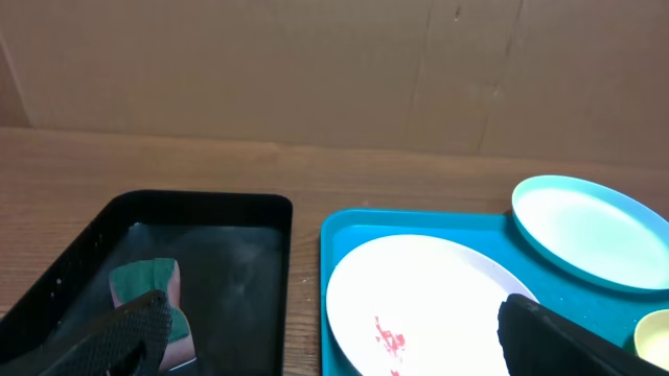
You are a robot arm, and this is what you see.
**Moving the white plate near (414, 282) toward the tray near (607, 311): is that a move to the left or to the right in this view?**
right

**Would a 10 cm advance along the gripper axis move the fingertips beyond the level of the white plate near (414, 282)? (yes/no)**
No

**Based on this camera view, which vertical direction (down or up) decreases the gripper's distance from the tray near (607, 311)?**
down

**Would a 30 cm advance of the gripper push its fingertips past the spot where they're even with the tray near (607, 311)? (yes/no)**
Yes

